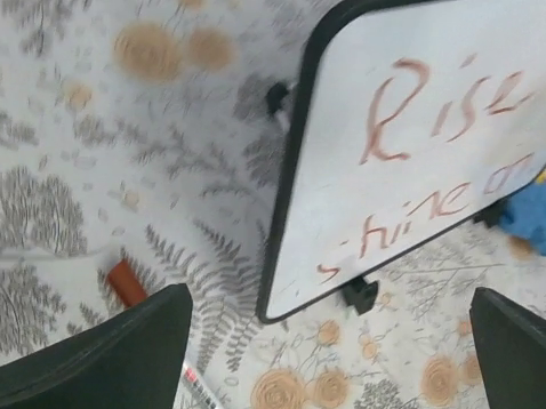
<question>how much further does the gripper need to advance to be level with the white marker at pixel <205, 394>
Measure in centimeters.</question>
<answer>About 3.5 centimeters, forward only.</answer>
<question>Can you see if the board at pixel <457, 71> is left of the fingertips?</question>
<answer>Nope.</answer>
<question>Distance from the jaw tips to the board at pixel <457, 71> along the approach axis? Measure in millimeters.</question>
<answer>Around 114 millimeters forward.</answer>
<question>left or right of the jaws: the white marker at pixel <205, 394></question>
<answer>The white marker at pixel <205, 394>? left.</answer>
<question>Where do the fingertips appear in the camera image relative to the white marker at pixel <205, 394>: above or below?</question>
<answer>In the camera image, the fingertips are above the white marker at pixel <205, 394>.</answer>
